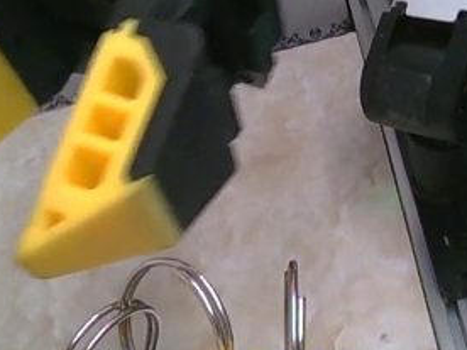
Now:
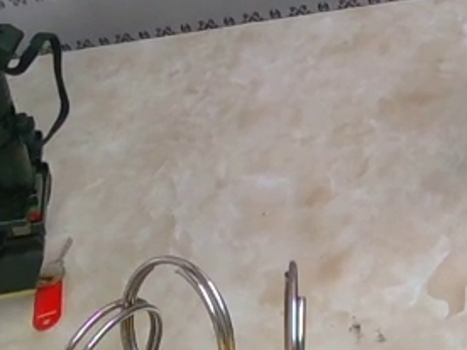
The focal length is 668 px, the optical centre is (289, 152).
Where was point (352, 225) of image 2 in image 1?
[225, 297]
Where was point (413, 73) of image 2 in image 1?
[263, 135]
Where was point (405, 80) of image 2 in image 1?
[256, 143]
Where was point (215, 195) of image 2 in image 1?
[90, 285]
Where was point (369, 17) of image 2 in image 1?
hidden
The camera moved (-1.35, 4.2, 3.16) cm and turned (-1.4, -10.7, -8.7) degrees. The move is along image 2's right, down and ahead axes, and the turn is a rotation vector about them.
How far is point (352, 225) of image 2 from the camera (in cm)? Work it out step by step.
Same point in image 1: (225, 297)
Lens distortion: small
With the camera's turn undone = (225, 297) rotated by (1.4, 10.7, 8.7) degrees = (330, 278)
Shift in y = 278 - 225 = 53 px
Pixels from centre = 278 - 152 = 126 px
Depth = (focal length * move down - pixels from centre * move ahead) / shift = (668 * 4.2 - 126 * 3.16) / 53 = (2805.6 - 398.16) / 53 = 2407.44 / 53 = 45.4 cm
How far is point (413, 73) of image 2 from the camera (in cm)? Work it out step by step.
Same point in image 1: (263, 135)
Lens distortion: small
With the camera's turn undone = (263, 135) rotated by (1.4, 10.7, 8.7) degrees = (392, 124)
Shift in y = 124 - 73 = 51 px
Pixels from centre = 124 - 152 = -28 px
Depth = (focal length * move down - pixels from centre * move ahead) / shift = (668 * 4.2 - (-28) * 3.16) / 51 = (2805.6 - (-88.48)) / 51 = 2894.08 / 51 = 56.7 cm
